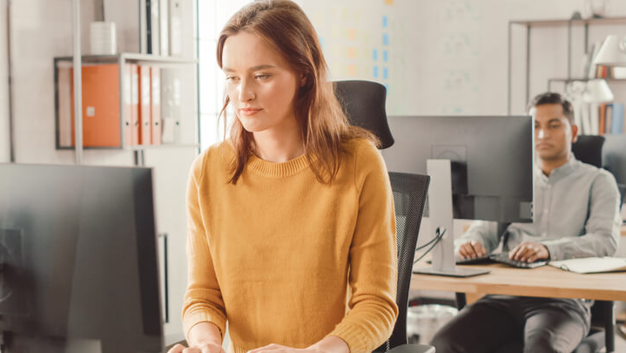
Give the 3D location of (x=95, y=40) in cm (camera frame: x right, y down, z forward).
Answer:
(-87, -54, 359)

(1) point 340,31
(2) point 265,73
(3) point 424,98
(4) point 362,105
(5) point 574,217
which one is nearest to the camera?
(2) point 265,73

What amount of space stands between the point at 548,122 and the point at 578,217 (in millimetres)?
372

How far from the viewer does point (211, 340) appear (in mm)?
1712

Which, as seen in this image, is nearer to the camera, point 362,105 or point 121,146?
point 362,105

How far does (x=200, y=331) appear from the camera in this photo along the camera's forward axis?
5.69 ft

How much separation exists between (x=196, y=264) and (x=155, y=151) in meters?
2.32

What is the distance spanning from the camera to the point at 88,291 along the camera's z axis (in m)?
1.22

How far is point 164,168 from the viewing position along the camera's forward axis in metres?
4.18

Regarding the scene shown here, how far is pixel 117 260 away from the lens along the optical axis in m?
1.20

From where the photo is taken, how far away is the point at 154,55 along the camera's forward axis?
3.68m

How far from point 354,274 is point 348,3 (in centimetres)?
379

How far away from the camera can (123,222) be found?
120cm

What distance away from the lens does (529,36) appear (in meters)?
5.91

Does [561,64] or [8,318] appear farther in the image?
[561,64]

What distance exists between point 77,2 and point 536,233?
6.35ft

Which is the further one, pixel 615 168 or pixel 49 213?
pixel 615 168

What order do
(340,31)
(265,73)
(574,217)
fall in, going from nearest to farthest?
(265,73), (574,217), (340,31)

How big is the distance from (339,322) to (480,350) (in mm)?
1200

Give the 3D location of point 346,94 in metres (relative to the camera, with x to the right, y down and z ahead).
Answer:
(0.09, -0.21, 2.28)

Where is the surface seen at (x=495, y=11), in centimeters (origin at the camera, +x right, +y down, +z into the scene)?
(124, -111, 605)

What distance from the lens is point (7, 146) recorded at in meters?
3.40

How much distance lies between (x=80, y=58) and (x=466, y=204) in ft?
5.27
